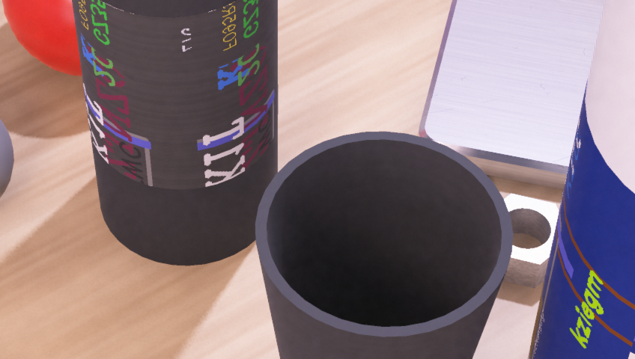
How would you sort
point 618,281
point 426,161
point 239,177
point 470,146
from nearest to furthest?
point 618,281
point 426,161
point 239,177
point 470,146

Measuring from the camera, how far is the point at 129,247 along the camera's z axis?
21.30 inches

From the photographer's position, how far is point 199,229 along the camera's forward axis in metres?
0.524

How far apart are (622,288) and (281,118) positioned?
211mm

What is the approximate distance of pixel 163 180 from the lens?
504 millimetres

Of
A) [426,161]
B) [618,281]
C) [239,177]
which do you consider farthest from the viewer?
[239,177]

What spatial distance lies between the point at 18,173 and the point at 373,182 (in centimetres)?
15.2

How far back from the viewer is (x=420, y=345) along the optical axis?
16.55 inches

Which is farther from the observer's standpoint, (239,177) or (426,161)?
(239,177)

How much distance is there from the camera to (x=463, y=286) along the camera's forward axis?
1.546ft

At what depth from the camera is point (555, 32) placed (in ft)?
1.941

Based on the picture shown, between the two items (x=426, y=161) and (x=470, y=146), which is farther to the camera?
(x=470, y=146)

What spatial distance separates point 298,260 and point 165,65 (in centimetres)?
6.7

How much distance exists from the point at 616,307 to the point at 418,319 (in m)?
0.110

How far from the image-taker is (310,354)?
17.17 inches

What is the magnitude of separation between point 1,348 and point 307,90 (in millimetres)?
146

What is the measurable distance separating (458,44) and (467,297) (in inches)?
5.66

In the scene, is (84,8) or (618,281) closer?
(618,281)

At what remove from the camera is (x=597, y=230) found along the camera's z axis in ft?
1.279

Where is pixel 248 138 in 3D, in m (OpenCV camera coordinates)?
(-0.021, -0.012, 0.502)

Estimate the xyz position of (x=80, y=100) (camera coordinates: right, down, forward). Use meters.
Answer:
(-0.084, -0.028, 0.583)

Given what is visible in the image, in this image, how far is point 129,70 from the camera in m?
0.469

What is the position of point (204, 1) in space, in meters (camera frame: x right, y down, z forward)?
(-0.031, -0.048, 0.447)
